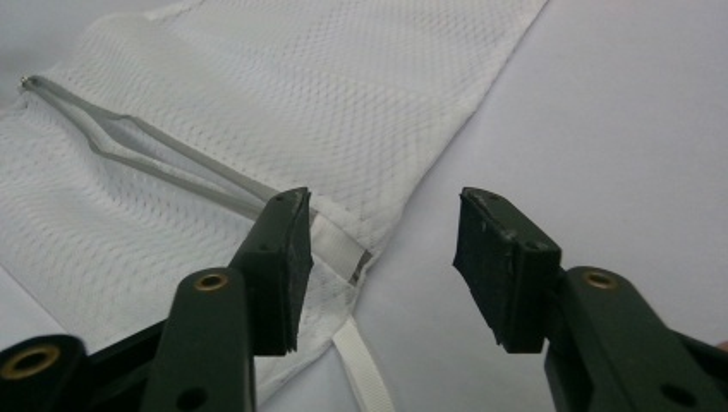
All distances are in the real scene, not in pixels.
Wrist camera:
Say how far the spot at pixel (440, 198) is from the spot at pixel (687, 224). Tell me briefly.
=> About 10.1 cm, straight-line.
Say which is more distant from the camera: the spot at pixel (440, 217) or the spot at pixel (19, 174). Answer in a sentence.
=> That's the spot at pixel (19, 174).
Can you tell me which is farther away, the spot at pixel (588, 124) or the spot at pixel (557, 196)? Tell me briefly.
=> The spot at pixel (588, 124).
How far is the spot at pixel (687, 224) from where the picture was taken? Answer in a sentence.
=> It's 15.3 cm away.
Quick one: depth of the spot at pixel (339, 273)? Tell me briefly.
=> Somewhere near 15.6 cm.
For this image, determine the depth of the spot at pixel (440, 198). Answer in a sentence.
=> The camera is 17.5 cm from the spot at pixel (440, 198).
